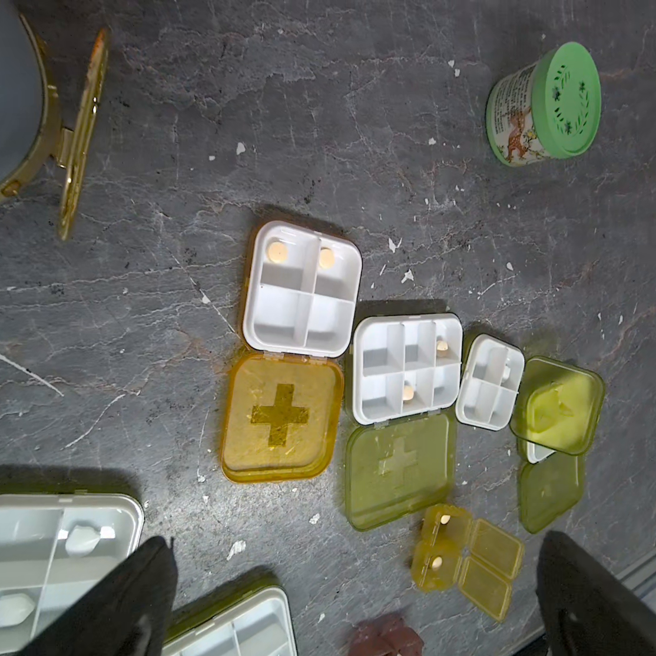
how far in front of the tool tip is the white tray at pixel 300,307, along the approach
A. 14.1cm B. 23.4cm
A
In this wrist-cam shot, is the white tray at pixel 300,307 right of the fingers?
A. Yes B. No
B
